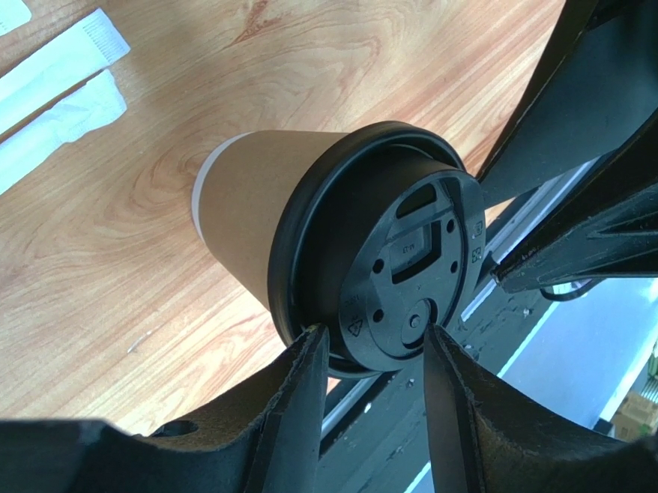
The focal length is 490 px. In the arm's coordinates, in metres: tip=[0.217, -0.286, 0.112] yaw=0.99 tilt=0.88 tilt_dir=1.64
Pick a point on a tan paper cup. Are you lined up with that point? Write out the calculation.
Tan paper cup: pixel (252, 171)
Spot straight below the gripper: (372, 334)
Gap right in the image ≈ -0.004 m
Gap up in the image ≈ 0.043 m
Image right, in the arm's axes = (cos(yaw), sin(yaw)) = (cos(0.99), sin(0.99)) = (0.549, 0.836)
Image up, in the arm's axes = (-sin(yaw), cos(yaw)) = (-0.836, 0.549)
Move = gap right × image right + gap up × image up = -0.004 × (0.549, 0.836) + 0.043 × (-0.836, 0.549) = (-0.038, 0.020) m
Target = tip + move = (0.217, -0.286) + (-0.038, 0.020) = (0.179, -0.266) m
Distance to move = √((-0.038)² + 0.020²) = 0.043 m
Lined up (within 0.02 m)? 0.043 ≥ 0.02, so no
